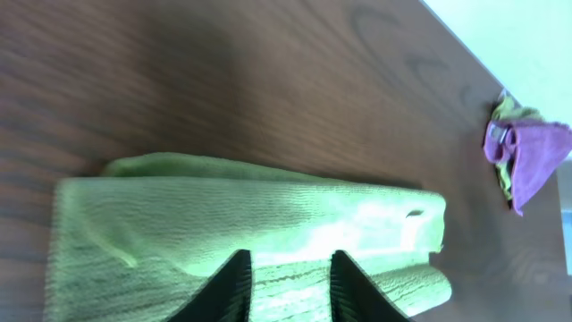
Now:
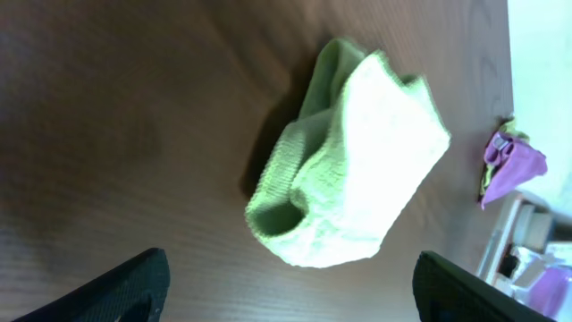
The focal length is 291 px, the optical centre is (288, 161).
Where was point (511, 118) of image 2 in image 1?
[502, 98]
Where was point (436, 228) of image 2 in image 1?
[456, 275]
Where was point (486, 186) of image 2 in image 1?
[509, 188]
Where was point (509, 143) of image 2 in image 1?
[509, 131]
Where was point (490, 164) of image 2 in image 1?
[498, 162]
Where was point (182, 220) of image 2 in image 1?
out of view
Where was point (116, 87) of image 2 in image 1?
out of view
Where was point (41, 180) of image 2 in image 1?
out of view
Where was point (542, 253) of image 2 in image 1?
out of view
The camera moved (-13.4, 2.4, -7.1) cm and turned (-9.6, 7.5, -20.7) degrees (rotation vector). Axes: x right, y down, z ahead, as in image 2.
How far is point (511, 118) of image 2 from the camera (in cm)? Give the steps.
Match in image 1: (502, 98)
Lens distortion: small
Without the rotation = (502, 98) rotated by (9.6, -7.5, 20.7) degrees = (469, 124)
Disparity in x = 469 − 511 = -42 px
Pixels from centre = 469 − 288 = 181 px
Depth = (focal length × move right − pixels from centre × move ahead) ÷ disparity = (291 × (-13.4) − 181 × (-7.1)) ÷ (-42) = (-3899.4 − (-1285.1)) ÷ (-42) = -2614.3 ÷ (-42) = 62.2 cm
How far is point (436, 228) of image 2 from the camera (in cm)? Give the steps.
Match in image 1: (456, 275)
Lens distortion: small
Without the rotation = (456, 275) rotated by (9.6, -7.5, 20.7) degrees = (365, 257)
Disparity in x = 365 − 436 = -71 px
Pixels from centre = 365 − 288 = 77 px
Depth = (focal length × move right − pixels from centre × move ahead) ÷ disparity = (291 × (-13.4) − 77 × (-7.1)) ÷ (-71) = (-3899.4 − (-546.7)) ÷ (-71) = -3352.7 ÷ (-71) = 47.2 cm
